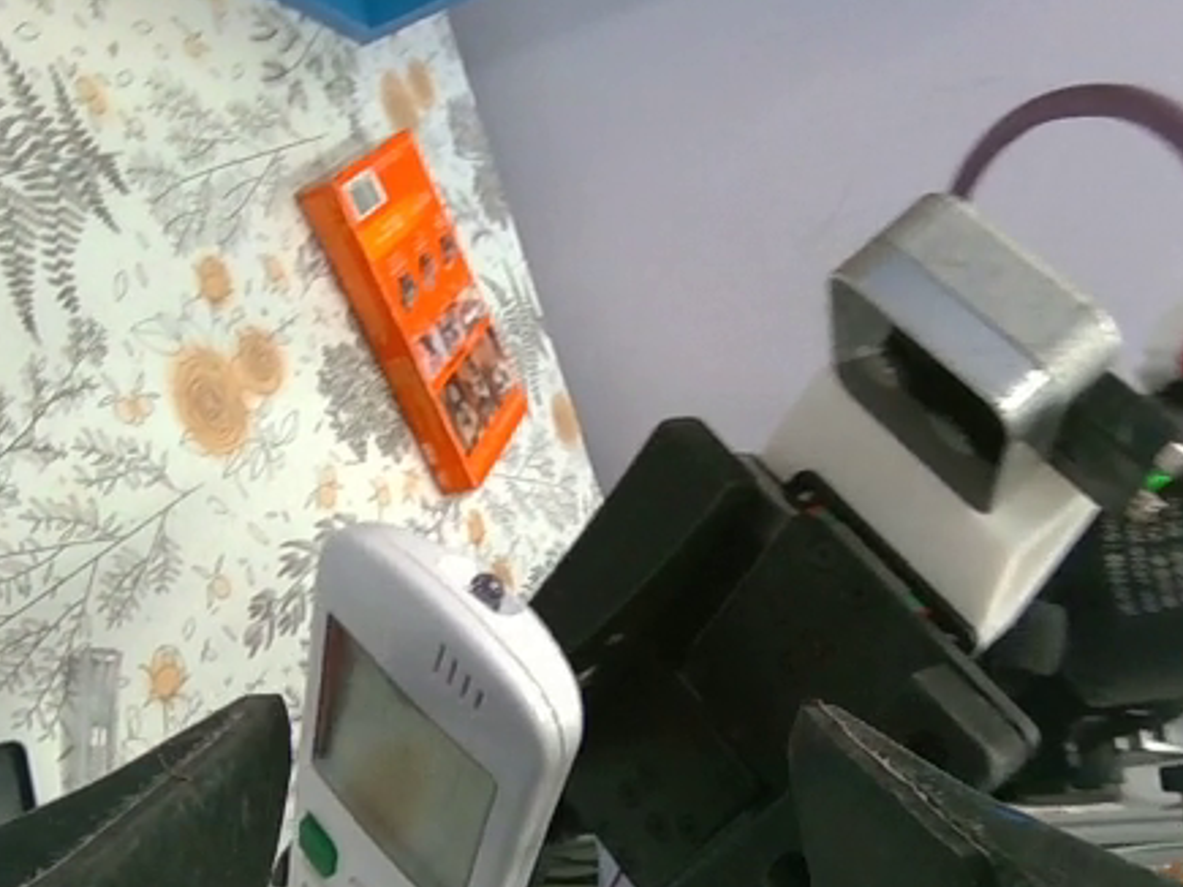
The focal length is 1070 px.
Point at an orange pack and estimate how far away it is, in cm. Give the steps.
Location: (382, 219)
Endpoints: (352, 163), (497, 455)
Apparent size = sqrt((497 - 352)^2 + (455 - 163)^2) = 326 px
Physical size ≈ 17.2 cm
Depth = focal length * physical size / apparent size = 1070 * 17.2 / 326 = 56.5 cm
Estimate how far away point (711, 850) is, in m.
0.191
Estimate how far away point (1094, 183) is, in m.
0.662
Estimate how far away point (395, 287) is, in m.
0.538
